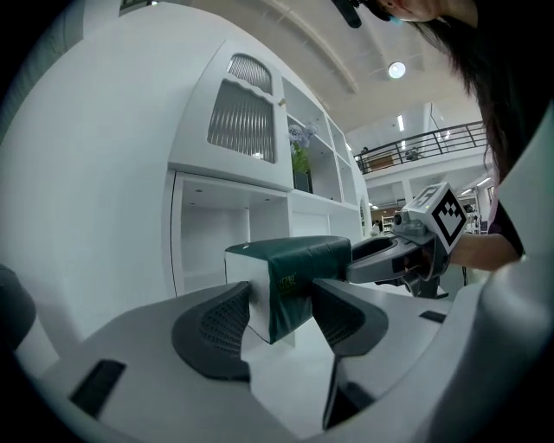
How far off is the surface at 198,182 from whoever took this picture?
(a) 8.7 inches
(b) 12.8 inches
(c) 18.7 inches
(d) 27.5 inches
a

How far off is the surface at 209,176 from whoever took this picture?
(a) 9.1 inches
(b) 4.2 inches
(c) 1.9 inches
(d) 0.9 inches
a

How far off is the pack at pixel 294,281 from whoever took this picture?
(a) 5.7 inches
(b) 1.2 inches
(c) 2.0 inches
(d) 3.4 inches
d

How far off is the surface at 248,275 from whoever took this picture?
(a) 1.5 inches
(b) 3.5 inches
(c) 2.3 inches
b

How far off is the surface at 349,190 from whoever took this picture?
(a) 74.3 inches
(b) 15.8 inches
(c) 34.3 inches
c

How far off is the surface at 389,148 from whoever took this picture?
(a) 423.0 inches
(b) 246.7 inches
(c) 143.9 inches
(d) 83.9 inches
c

